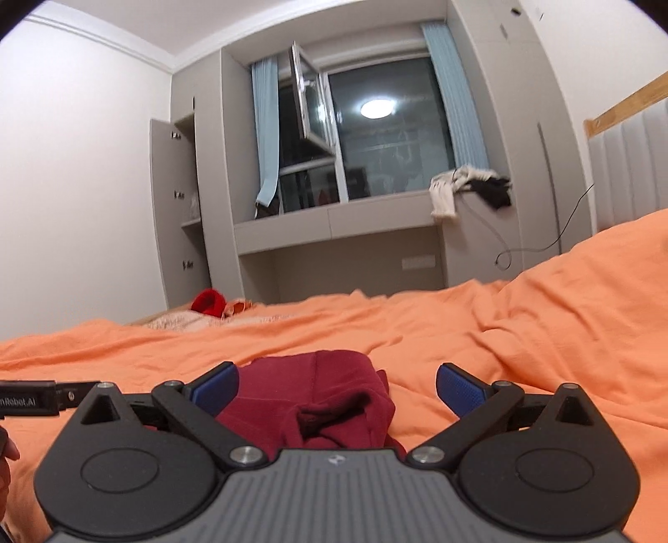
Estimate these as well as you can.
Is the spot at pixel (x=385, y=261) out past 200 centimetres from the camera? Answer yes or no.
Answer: Yes
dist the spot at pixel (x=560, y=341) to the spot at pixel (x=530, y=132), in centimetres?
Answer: That's roughly 180.9 centimetres.
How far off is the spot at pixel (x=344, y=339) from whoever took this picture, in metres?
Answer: Close to 0.565 metres.
